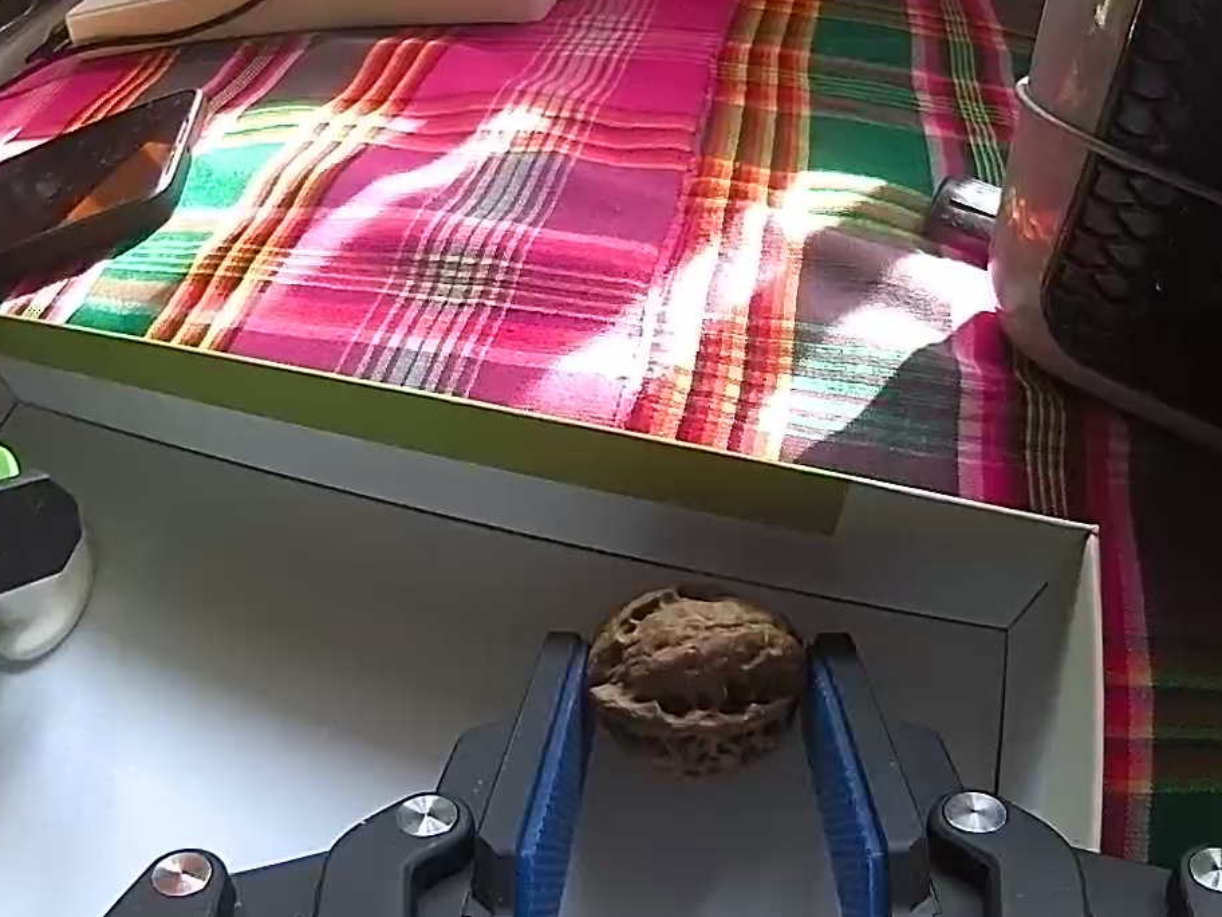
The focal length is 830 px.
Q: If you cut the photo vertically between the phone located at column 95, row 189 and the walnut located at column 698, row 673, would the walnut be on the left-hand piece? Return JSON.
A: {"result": "no"}
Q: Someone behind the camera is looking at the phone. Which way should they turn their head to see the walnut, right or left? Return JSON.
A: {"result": "right"}
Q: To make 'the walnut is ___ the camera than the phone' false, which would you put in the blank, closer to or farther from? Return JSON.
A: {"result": "farther from"}
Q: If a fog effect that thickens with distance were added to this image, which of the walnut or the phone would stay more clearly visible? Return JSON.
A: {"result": "the walnut"}
